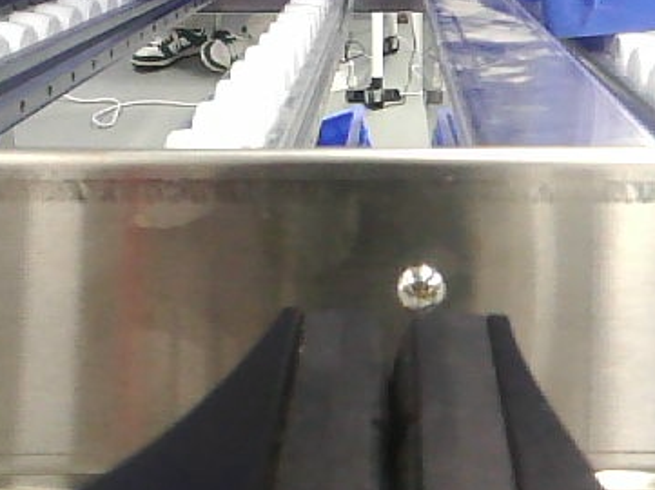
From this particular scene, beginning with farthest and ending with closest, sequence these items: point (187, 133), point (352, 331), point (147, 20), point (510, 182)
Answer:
point (147, 20) → point (187, 133) → point (510, 182) → point (352, 331)

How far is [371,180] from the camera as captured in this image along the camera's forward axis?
174mm

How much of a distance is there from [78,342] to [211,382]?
0.03 meters

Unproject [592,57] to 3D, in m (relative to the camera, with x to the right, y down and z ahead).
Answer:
(0.129, -0.092, 0.428)

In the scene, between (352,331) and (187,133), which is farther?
(187,133)

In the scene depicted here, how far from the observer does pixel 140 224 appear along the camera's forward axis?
0.18 metres

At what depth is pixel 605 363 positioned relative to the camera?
0.600 feet

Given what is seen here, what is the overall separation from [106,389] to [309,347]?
0.10 m

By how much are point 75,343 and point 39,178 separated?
36 mm

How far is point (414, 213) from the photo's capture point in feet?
0.58

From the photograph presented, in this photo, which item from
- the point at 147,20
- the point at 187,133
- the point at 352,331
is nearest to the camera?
the point at 352,331

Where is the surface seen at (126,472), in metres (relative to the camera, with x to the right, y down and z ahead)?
(-0.017, 0.019, 0.080)

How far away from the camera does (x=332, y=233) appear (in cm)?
17.9

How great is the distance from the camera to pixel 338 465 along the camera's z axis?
0.273ft

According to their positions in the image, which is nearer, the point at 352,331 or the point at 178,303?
the point at 352,331

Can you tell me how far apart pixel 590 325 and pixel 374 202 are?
0.05 metres

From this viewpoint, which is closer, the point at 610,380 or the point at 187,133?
the point at 610,380

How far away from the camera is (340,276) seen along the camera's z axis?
0.18 meters

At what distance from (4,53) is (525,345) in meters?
0.33

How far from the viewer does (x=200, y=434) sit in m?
0.09

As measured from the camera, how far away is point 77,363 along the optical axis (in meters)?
0.19

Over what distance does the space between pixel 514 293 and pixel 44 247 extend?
9.4cm

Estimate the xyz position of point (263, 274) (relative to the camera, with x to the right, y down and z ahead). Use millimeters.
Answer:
(-13, 6, 180)
